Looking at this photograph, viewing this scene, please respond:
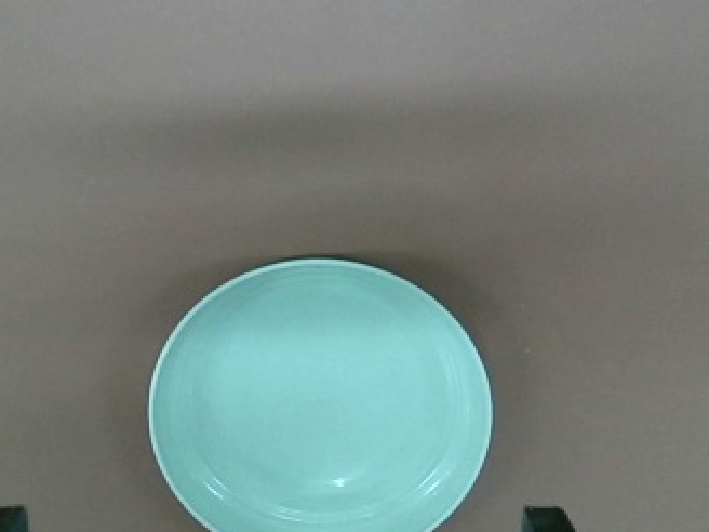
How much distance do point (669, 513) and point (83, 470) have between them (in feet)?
1.214

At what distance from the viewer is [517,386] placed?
1.686 ft

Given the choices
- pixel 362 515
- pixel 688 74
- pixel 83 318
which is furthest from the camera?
pixel 362 515

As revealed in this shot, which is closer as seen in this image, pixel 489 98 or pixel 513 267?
pixel 489 98

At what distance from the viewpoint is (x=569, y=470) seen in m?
0.534

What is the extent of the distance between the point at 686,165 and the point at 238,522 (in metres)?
0.337

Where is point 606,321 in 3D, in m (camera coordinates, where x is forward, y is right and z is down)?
(0.501, 0.148, 0.032)

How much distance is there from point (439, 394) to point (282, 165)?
166mm

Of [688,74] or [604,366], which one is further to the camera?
[604,366]

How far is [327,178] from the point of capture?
1.542 ft

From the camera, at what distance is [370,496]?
52.7cm

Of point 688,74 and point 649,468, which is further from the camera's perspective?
point 649,468

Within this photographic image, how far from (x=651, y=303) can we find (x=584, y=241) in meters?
0.057

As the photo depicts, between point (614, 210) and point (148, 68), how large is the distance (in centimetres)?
27.3

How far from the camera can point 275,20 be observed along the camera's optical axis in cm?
44.1

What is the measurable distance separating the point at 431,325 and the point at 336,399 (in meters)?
0.075

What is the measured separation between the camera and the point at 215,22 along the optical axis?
441mm

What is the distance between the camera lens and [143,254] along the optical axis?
482mm

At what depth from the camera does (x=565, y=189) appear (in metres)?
0.475

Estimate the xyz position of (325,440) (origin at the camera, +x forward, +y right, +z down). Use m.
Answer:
(0.519, -0.018, 0.105)

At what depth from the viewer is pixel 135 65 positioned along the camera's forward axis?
44.7cm

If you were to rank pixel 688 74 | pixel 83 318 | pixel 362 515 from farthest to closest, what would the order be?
pixel 362 515
pixel 83 318
pixel 688 74

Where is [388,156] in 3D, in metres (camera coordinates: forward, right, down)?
(0.467, 0.019, -0.061)
